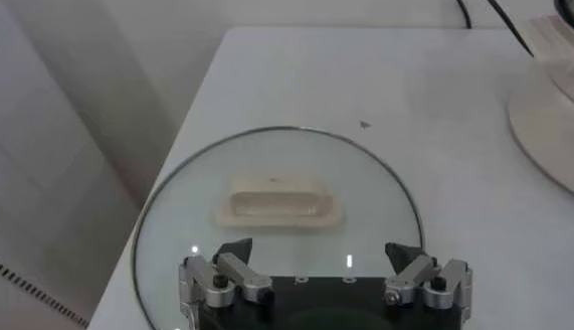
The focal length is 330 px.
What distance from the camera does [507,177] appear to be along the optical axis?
0.367 m

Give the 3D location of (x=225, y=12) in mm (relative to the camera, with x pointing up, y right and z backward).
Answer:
(288, -116, -632)

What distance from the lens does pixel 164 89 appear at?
770 mm

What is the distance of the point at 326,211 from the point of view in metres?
0.308

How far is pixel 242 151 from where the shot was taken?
15.94 inches

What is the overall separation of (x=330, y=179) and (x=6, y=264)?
54.0 cm

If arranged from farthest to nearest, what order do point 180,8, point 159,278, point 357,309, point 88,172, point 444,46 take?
point 88,172 > point 180,8 > point 444,46 > point 159,278 > point 357,309

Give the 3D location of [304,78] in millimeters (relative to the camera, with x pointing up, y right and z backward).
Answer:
(134, 27, -517)

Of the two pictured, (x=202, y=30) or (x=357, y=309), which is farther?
(x=202, y=30)

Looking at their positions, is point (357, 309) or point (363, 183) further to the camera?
point (363, 183)

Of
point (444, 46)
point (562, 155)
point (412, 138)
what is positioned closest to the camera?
point (562, 155)

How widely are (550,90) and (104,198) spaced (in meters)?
0.810

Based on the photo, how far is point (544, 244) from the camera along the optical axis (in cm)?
30.9

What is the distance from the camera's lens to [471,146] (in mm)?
403

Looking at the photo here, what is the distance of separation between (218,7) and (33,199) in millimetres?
467

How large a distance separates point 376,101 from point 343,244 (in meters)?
0.241

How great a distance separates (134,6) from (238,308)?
670 mm

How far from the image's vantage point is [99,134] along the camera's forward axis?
35.14 inches

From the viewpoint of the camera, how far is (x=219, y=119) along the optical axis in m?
0.460

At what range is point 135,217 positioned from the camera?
865mm

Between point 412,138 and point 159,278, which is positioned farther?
point 412,138

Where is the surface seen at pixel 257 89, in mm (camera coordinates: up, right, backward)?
(115, -44, -505)

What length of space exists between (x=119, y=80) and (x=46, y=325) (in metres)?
0.511
